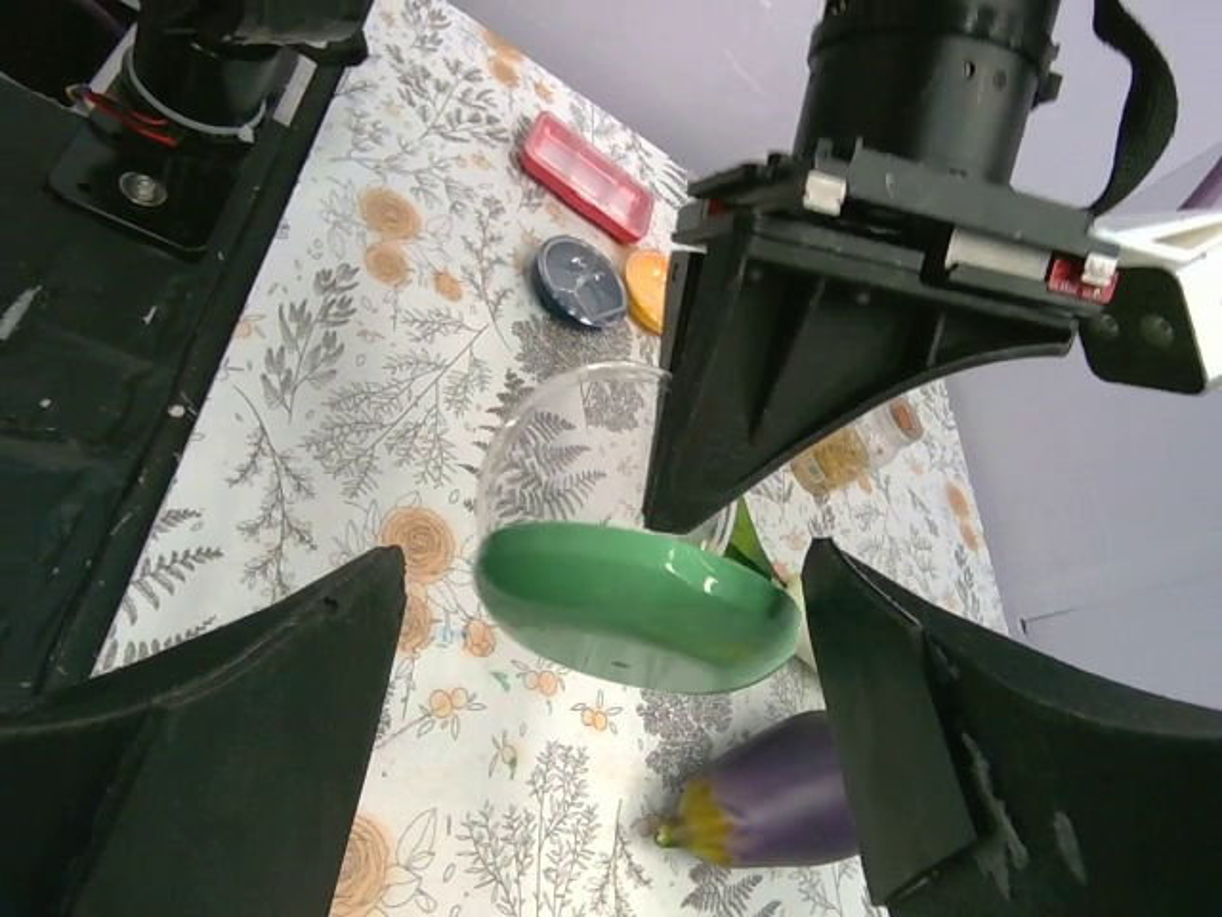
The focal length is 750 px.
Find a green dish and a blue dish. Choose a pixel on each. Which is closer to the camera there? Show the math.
Green dish: pixel (642, 610), depth: about 14.0 cm
Blue dish: pixel (575, 277), depth: about 52.3 cm
Compare the depths: 14.0 < 52.3
Closer to the camera: green dish
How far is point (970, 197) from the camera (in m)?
0.169
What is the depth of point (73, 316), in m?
0.327
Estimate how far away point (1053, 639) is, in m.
0.699
